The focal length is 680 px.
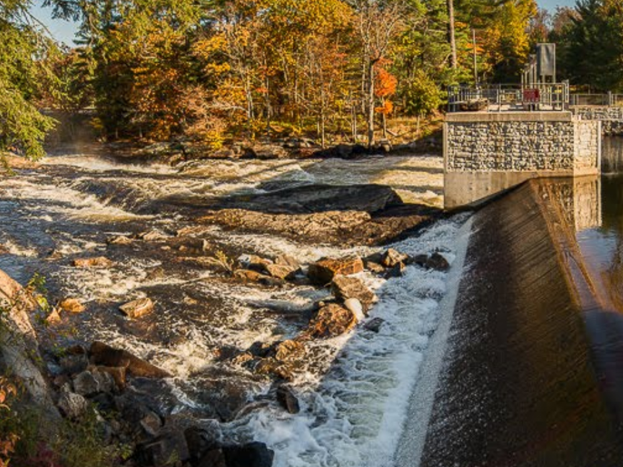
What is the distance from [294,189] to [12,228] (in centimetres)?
1201

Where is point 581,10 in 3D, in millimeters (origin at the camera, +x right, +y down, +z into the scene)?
(27043, -22355, 66906)

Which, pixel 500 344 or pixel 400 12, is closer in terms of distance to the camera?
pixel 500 344

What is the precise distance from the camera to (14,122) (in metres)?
12.2

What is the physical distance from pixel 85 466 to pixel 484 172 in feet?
68.4

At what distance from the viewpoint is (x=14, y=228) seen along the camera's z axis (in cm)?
2523

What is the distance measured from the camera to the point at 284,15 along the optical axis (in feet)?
164

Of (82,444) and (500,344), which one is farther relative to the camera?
(500,344)

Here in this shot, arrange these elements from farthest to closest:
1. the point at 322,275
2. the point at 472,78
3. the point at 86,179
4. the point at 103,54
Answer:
1. the point at 472,78
2. the point at 86,179
3. the point at 322,275
4. the point at 103,54

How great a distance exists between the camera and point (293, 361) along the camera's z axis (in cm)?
1324

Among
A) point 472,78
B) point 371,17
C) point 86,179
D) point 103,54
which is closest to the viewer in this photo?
point 103,54

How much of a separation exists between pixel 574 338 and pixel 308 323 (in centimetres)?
685

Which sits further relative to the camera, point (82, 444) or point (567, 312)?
point (567, 312)

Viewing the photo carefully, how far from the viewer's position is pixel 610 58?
61043 millimetres

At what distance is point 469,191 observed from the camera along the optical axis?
1013 inches

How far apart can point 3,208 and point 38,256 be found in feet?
32.6

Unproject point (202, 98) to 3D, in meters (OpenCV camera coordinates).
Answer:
(-7.96, -9.91, 50.41)

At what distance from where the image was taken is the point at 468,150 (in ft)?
83.8

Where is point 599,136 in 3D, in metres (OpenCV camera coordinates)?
(11.37, -3.83, 26.39)

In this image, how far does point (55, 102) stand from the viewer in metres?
16.1

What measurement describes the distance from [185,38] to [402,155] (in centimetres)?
1963

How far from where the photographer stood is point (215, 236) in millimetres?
23343

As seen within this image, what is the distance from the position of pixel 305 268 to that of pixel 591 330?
10.9 m
